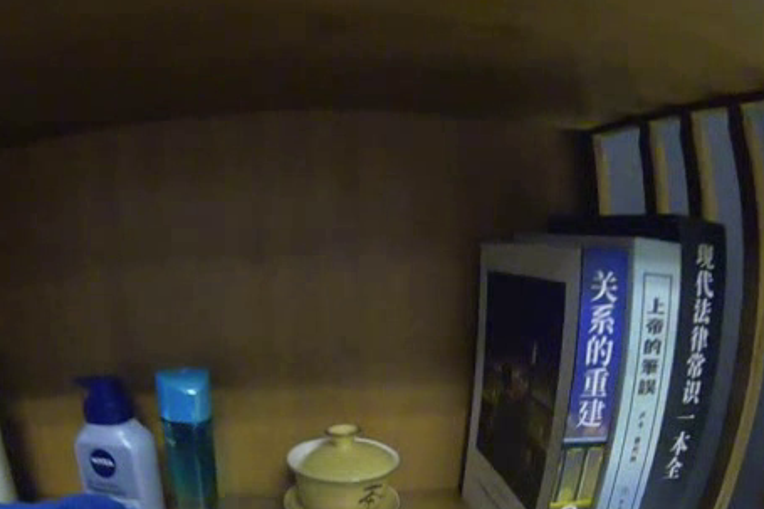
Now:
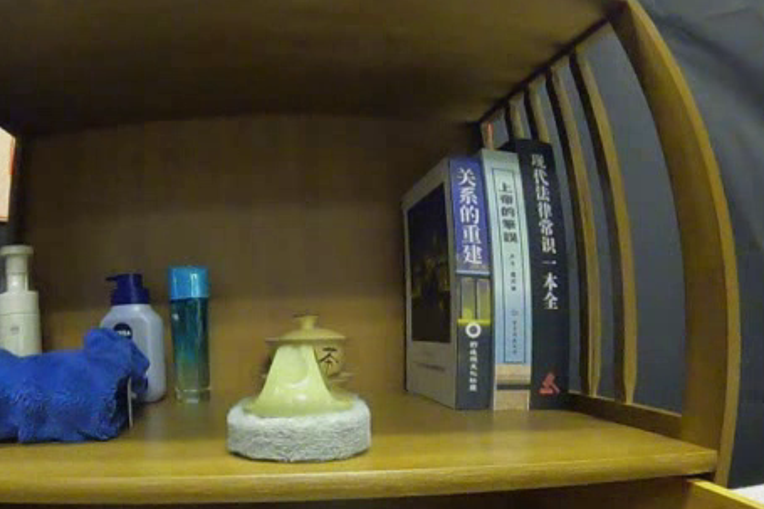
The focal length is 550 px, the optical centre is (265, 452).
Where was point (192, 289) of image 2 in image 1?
[189, 409]
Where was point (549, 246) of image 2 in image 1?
[693, 393]
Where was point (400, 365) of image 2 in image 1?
[455, 472]
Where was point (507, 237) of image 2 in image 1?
[643, 387]
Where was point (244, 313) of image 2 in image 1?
[260, 406]
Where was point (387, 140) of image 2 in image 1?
[462, 152]
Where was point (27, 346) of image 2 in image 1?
out of view
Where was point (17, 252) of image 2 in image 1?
out of view
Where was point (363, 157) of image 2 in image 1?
[429, 178]
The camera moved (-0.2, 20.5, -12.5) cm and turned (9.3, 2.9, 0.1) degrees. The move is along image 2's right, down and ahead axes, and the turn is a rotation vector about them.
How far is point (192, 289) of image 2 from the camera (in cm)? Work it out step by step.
In image 1: (189, 409)
Lens distortion: too large to triangulate
Estimated depth ~ 50.0 cm
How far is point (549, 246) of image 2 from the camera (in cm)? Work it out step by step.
In image 1: (693, 393)
Lens distortion: too large to triangulate
Estimated depth ~ 39.5 cm
